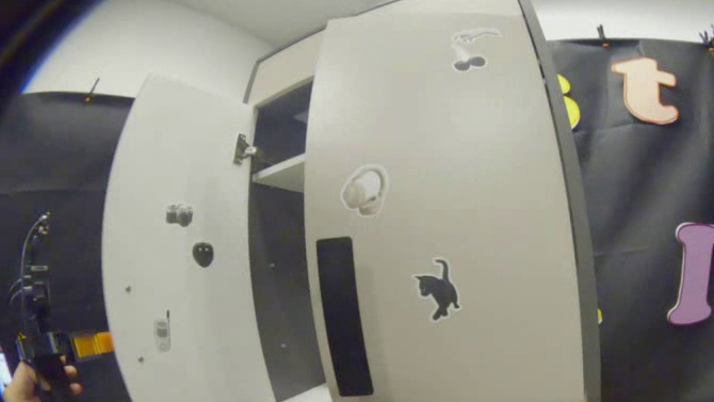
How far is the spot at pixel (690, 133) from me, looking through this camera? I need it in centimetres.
55.5 cm
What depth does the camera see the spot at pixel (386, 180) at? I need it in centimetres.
35.9 cm
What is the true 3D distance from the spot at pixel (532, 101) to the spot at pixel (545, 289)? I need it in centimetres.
22.6 cm
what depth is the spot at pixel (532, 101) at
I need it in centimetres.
32.0 cm
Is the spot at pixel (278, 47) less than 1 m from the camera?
yes
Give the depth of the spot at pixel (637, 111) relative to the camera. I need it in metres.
0.652 m
